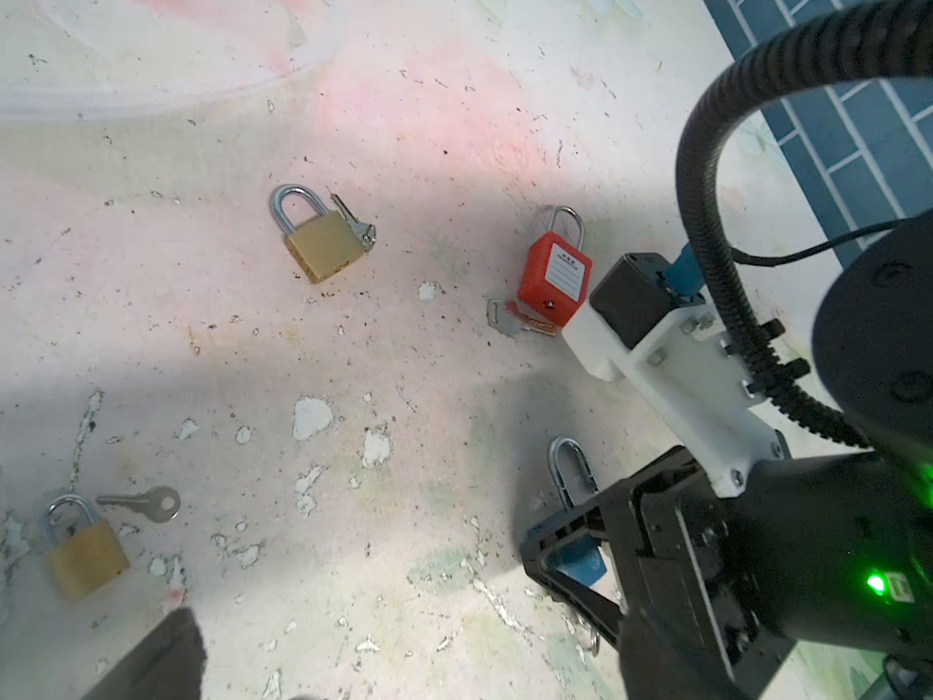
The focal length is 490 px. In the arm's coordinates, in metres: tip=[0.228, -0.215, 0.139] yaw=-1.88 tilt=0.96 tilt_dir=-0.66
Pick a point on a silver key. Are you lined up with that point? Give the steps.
Silver key: pixel (156, 502)
Going straight down, the gripper lands at: (259, 602)
Offset right in the picture ~ -0.044 m
Offset up in the picture ~ 0.035 m
Picture right, in the arm's axes = (cos(yaw), sin(yaw)) = (cos(-1.88), sin(-1.88)) = (-0.304, -0.953)
Picture up, in the arm's axes = (-sin(yaw), cos(yaw)) = (0.953, -0.304)
Move = offset right * picture right + offset up * picture up = -0.044 * (-0.304, -0.953) + 0.035 * (0.953, -0.304) = (0.047, 0.031) m
Target = tip + move = (0.228, -0.215) + (0.047, 0.031) = (0.275, -0.184) m
Length of the move = sqrt(0.047**2 + 0.031**2) = 0.056 m
Lined up (within 0.02 m)? 0.056 >= 0.02, so no
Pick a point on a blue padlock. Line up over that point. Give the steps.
Blue padlock: pixel (578, 560)
Going straight down, the gripper lands at: (259, 602)
Offset right in the picture ~ 0.145 m
Offset up in the picture ~ 0.015 m
Picture right, in the arm's axes = (cos(yaw), sin(yaw)) = (cos(-1.88), sin(-1.88)) = (-0.304, -0.953)
Picture up, in the arm's axes = (-sin(yaw), cos(yaw)) = (0.953, -0.304)
Move = offset right * picture right + offset up * picture up = 0.145 * (-0.304, -0.953) + 0.015 * (0.953, -0.304) = (-0.030, -0.143) m
Target = tip + move = (0.228, -0.215) + (-0.030, -0.143) = (0.198, -0.358) m
Length of the move = sqrt((-0.030)**2 + (-0.143)**2) = 0.146 m
Already lined up (within 0.02 m)? 0.146 >= 0.02, so no
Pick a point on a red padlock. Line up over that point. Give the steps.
Red padlock: pixel (553, 291)
Going straight down, the gripper lands at: (259, 602)
Offset right in the picture ~ 0.158 m
Offset up in the picture ~ 0.161 m
Picture right, in the arm's axes = (cos(yaw), sin(yaw)) = (cos(-1.88), sin(-1.88)) = (-0.304, -0.953)
Picture up, in the arm's axes = (-sin(yaw), cos(yaw)) = (0.953, -0.304)
Move = offset right * picture right + offset up * picture up = 0.158 * (-0.304, -0.953) + 0.161 * (0.953, -0.304) = (0.105, -0.200) m
Target = tip + move = (0.228, -0.215) + (0.105, -0.200) = (0.333, -0.415) m
Length of the move = sqrt(0.105**2 + (-0.200)**2) = 0.226 m
Already lined up (within 0.02 m)? 0.226 >= 0.02, so no
